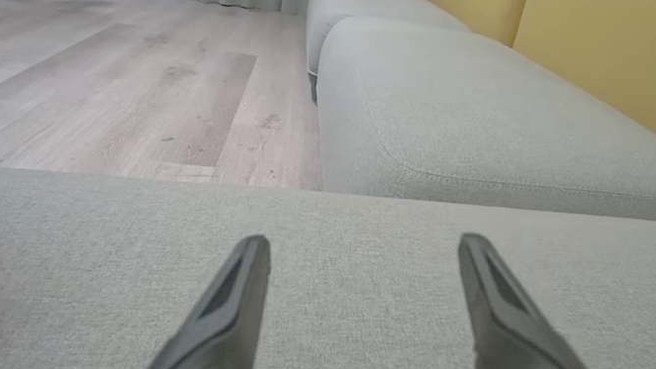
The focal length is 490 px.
- the point at (540, 137)-the point at (180, 121) closer to camera: The point at (540, 137).
- viewer distance to the point at (75, 76): 65.9 inches.
- the point at (485, 313) z-depth: 3.4 inches.
- depth to the point at (210, 339): 3.0 inches.
